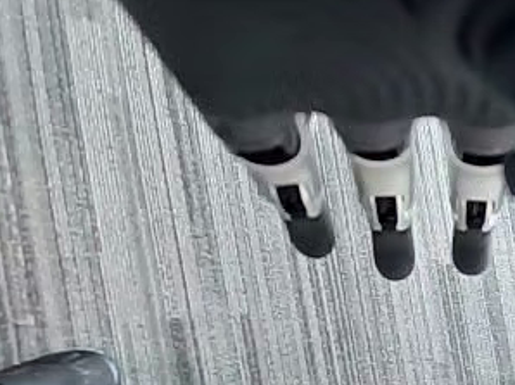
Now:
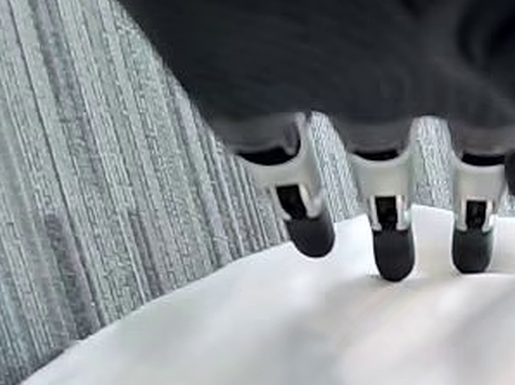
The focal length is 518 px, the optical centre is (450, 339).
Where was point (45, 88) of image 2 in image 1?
[182, 209]
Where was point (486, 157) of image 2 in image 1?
on the gripper
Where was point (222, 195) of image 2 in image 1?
[319, 301]
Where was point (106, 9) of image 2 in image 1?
hidden
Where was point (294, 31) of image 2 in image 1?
on the gripper
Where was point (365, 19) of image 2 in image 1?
on the gripper
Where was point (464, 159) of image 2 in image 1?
on the gripper
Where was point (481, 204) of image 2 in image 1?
on the gripper
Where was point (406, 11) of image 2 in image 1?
on the gripper
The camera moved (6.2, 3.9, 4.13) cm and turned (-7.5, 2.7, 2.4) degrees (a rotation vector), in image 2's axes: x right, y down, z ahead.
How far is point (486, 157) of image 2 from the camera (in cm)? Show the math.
Same point in image 1: it moves with the camera, so can't triangulate
Estimated depth ≈ 13.7 cm
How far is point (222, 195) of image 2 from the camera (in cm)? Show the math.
Same point in image 1: (319, 301)
Lens distortion: small
Corrected for the turn = (319, 301) rotated by (7.5, -2.7, -2.4) degrees = (287, 237)
Shift in x = 287 − 222 = 65 px
Pixels from centre = 287 − 450 = -163 px
Depth = (focal length × move right − pixels from centre × move ahead) / shift = (518 × 6.2 − (-163) × 4.13) / 65 = (3211.6 − (-673.19)) / 65 = 3884.79 / 65 = 59.8 cm
